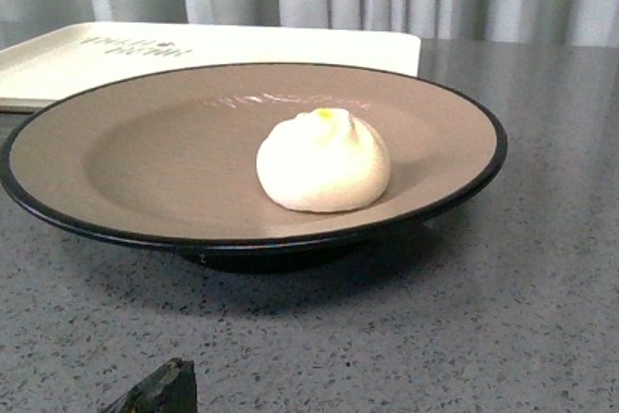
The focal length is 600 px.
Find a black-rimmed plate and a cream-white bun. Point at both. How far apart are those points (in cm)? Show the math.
Black-rimmed plate: pixel (79, 154), depth ~ 26.5 cm
Cream-white bun: pixel (324, 161), depth ~ 24.6 cm
Difference in the image plane ~ 11.2 cm
Depth difference = 26.5 - 24.6 = 1.9 cm
Straight-line distance = sqrt(difference in the image plane**2 + depth difference**2) = sqrt(11.2**2 + 1.9**2) = 11.4 cm
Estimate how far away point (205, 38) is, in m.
0.660
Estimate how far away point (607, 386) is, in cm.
20.4
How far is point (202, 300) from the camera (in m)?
0.243
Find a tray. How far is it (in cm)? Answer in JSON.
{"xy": [124, 49], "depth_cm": 61.9}
